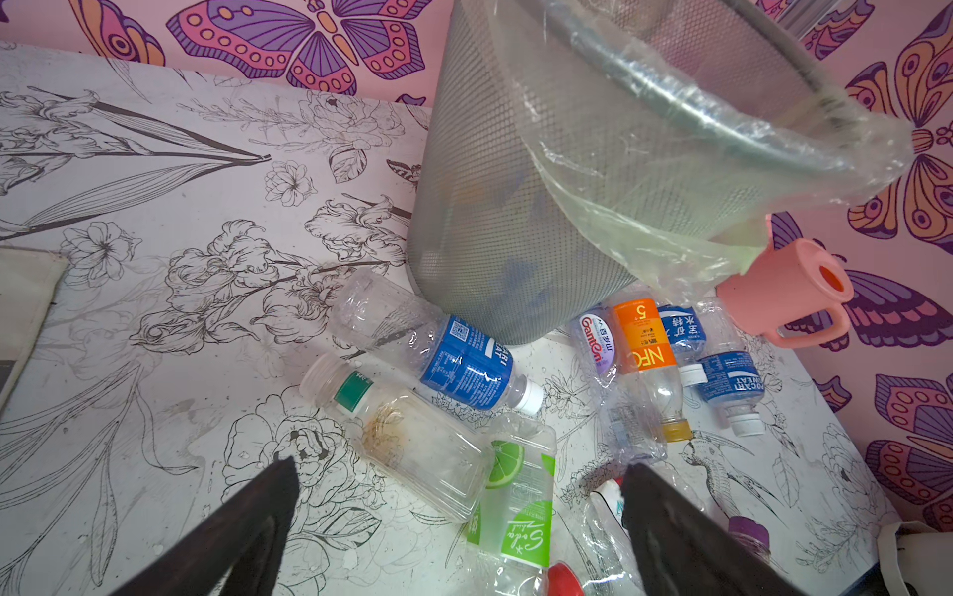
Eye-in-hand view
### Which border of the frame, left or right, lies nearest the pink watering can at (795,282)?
Right.

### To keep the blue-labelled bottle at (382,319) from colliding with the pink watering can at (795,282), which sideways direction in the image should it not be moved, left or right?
Right.

